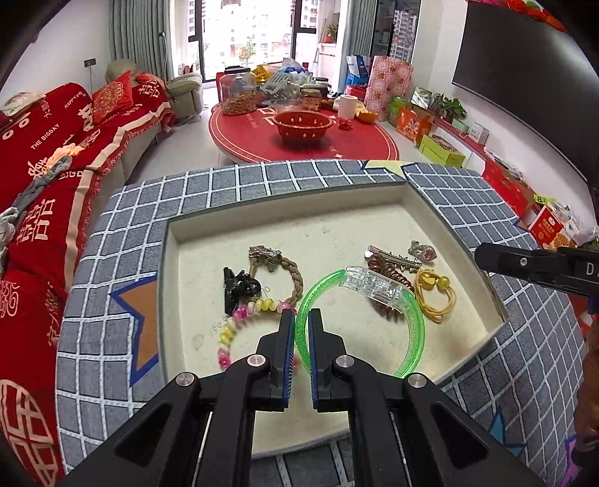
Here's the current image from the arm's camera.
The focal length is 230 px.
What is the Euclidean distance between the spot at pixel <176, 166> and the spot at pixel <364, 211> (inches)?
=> I get 60.9 in.
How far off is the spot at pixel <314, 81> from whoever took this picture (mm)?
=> 964 mm from the camera.
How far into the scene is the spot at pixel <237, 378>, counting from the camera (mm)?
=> 68 mm.
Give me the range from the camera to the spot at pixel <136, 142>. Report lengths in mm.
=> That's 1052 mm.
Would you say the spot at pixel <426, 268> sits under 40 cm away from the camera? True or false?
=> true
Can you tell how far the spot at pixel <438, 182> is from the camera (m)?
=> About 0.349 m from the camera.
